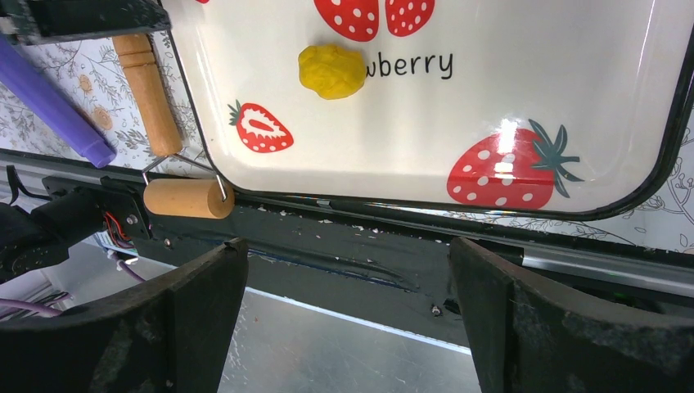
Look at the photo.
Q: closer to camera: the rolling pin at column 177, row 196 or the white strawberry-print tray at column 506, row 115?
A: white strawberry-print tray
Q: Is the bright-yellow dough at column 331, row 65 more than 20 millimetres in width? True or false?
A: true
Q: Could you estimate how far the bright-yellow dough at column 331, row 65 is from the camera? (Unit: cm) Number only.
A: 24.0
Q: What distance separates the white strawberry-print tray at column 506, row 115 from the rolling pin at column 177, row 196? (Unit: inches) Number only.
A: 12.4
